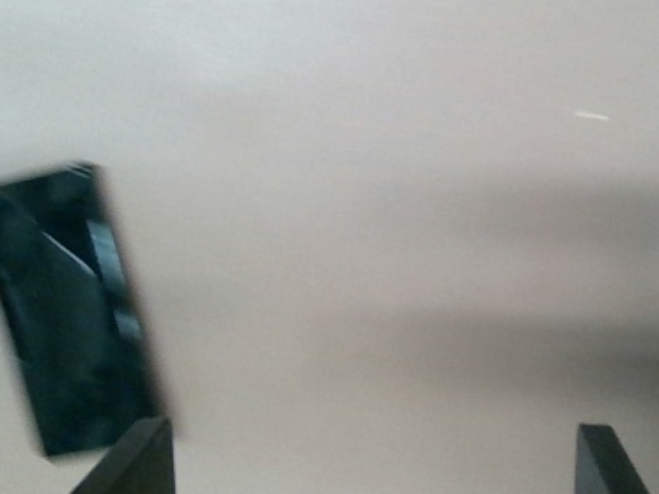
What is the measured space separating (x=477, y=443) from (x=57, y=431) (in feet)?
0.777

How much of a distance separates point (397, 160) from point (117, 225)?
0.156 metres

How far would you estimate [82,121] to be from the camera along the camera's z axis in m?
0.379

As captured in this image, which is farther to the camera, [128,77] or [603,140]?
[128,77]

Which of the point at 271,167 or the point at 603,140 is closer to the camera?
the point at 603,140

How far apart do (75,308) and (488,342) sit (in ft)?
0.740

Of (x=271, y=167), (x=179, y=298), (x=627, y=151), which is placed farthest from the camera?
(x=179, y=298)

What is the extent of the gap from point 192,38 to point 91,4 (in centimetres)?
5.6

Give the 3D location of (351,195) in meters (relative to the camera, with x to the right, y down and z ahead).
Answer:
(0.012, -0.027, 0.360)

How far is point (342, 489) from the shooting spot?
0.398 m

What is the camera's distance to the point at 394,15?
0.335m

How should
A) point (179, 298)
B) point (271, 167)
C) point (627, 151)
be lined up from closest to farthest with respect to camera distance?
point (627, 151), point (271, 167), point (179, 298)

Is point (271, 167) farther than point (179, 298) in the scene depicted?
No

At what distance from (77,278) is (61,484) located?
4.94 inches

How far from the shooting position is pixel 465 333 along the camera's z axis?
365 millimetres

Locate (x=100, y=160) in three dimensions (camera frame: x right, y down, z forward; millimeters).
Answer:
(-121, -47, 382)

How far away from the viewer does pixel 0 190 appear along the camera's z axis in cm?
39.4

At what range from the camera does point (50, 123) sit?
1.255ft

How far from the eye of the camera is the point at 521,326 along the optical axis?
35.8 cm

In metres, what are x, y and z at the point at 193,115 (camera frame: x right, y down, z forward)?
(-0.070, -0.069, 0.367)

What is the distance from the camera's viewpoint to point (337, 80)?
1.142 feet

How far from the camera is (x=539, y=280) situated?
35.0cm

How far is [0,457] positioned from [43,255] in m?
0.127
